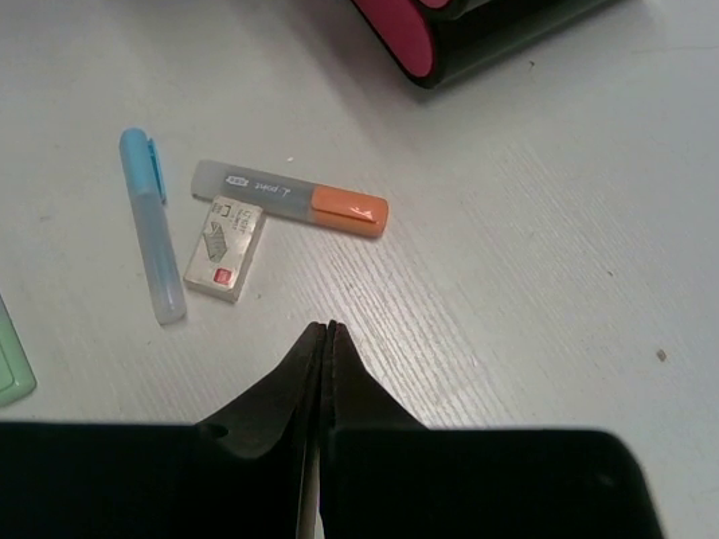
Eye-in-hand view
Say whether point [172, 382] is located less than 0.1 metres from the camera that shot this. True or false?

False.

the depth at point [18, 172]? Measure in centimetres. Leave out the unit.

32.0

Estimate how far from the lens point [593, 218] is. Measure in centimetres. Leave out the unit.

33.3

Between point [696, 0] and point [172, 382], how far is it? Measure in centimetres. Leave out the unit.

44.8

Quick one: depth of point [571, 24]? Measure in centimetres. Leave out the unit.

37.6

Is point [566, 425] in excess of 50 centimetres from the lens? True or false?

False.

